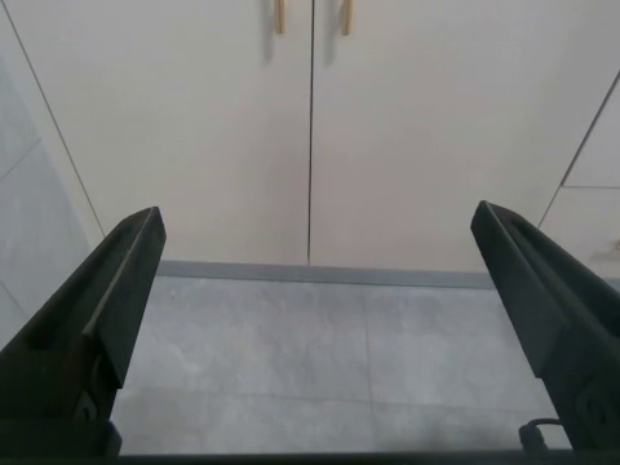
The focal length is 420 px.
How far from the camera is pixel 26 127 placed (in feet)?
2.096

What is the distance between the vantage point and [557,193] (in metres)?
0.755

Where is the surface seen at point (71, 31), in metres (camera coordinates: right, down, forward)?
(-0.329, -0.277, 0.562)

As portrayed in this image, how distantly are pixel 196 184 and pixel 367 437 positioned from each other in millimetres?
559

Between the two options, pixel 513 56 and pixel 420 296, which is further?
pixel 420 296

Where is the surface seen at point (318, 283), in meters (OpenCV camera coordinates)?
(0.019, 0.122, 1.012)

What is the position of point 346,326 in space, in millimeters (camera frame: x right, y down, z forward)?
(81, 208, 938)

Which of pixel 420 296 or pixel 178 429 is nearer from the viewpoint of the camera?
pixel 178 429

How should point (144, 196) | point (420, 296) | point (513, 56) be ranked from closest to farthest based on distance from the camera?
point (513, 56), point (144, 196), point (420, 296)

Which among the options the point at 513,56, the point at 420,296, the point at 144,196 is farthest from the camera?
the point at 420,296

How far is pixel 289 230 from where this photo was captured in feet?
2.716

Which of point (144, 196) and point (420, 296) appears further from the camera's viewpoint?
point (420, 296)

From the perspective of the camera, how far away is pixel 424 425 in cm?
79.7

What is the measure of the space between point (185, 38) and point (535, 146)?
0.560 metres

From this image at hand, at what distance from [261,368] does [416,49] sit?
65.1cm

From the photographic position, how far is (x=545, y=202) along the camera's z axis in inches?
30.27

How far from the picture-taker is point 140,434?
0.762m

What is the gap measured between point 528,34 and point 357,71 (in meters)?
0.228

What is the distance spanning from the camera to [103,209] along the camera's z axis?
789 mm

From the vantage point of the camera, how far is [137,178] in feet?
2.420

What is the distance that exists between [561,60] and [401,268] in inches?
18.32

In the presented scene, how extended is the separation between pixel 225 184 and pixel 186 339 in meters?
0.376

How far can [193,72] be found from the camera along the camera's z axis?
1.983 ft
